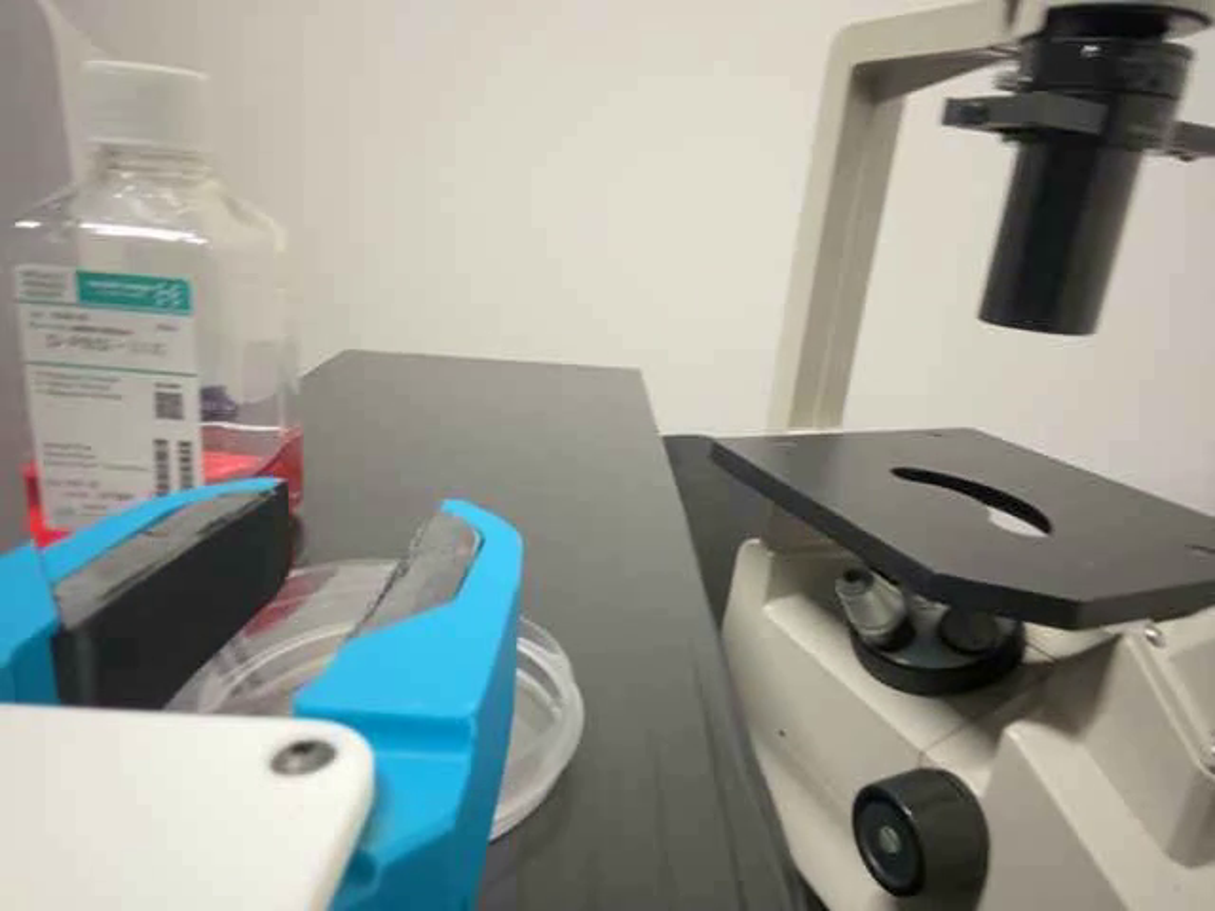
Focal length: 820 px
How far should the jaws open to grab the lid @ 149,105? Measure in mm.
25 mm
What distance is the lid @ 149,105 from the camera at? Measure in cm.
27.1 cm
